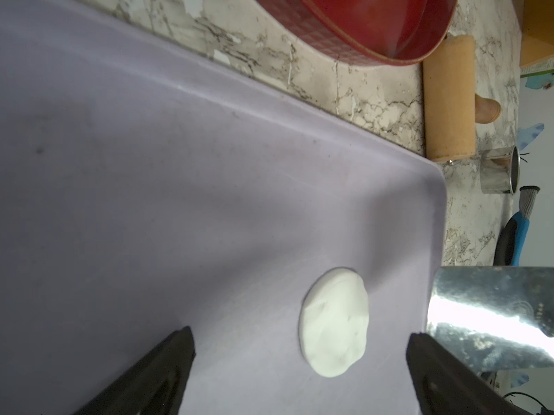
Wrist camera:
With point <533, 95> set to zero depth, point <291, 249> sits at -0.364 m.
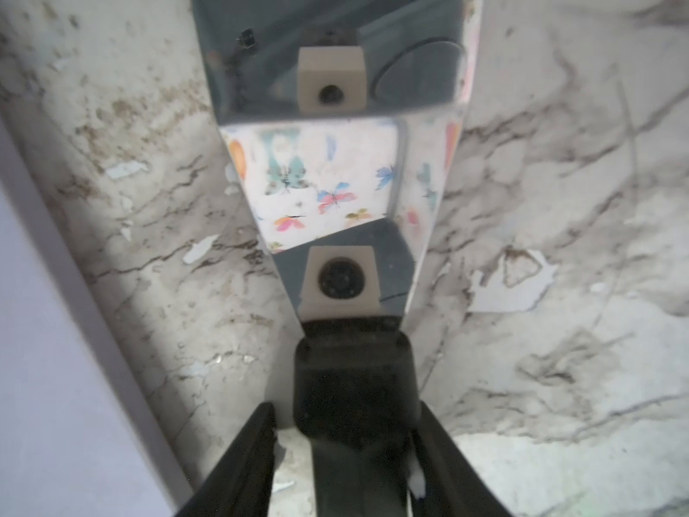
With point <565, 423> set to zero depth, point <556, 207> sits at -0.023 m.
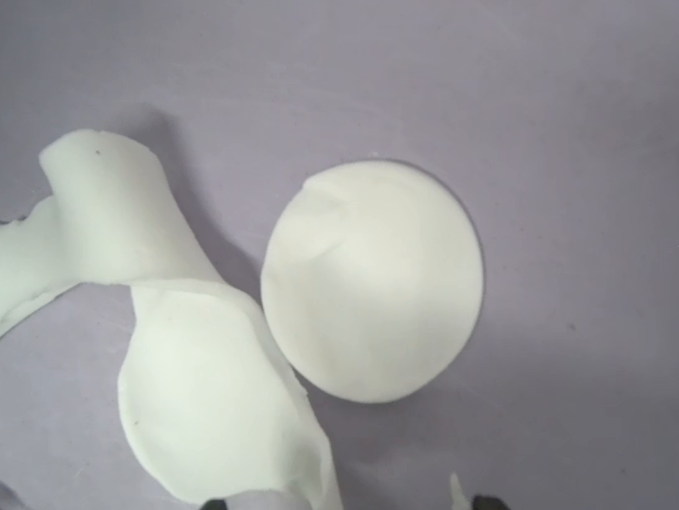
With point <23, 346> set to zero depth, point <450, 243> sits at -0.027 m.
